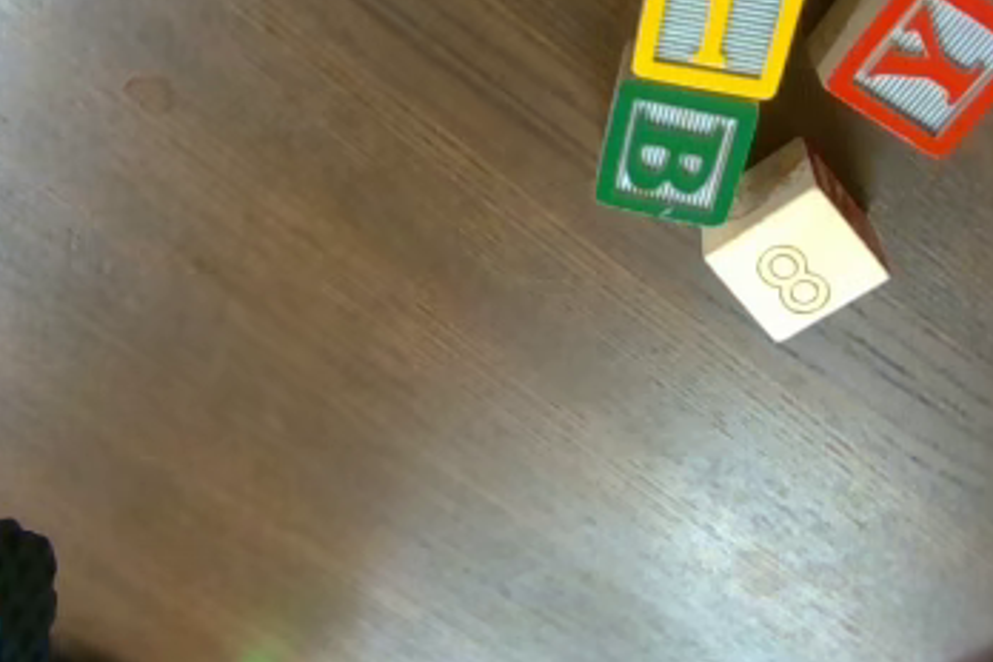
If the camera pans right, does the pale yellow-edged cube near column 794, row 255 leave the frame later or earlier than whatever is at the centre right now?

Later.

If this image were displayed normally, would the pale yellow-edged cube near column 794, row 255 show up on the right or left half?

Right.

